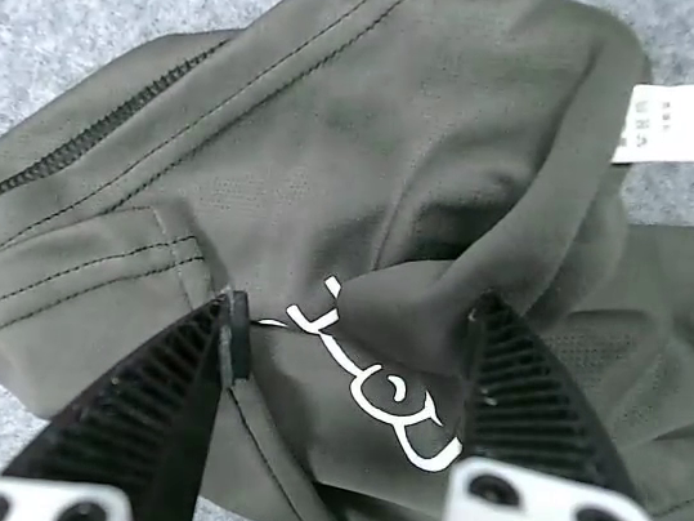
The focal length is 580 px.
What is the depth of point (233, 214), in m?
0.159
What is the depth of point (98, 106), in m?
0.155
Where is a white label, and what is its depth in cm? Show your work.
Pixel: (647, 123)
Edges: (655, 85), (655, 161)
Size in pixels = 161 - 85 = 76 px
Actual size: about 2.0 cm
Distance = focal length * actual size / size in pixels = 580 * 2.0 / 76 = 15.3 cm
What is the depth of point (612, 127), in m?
0.140
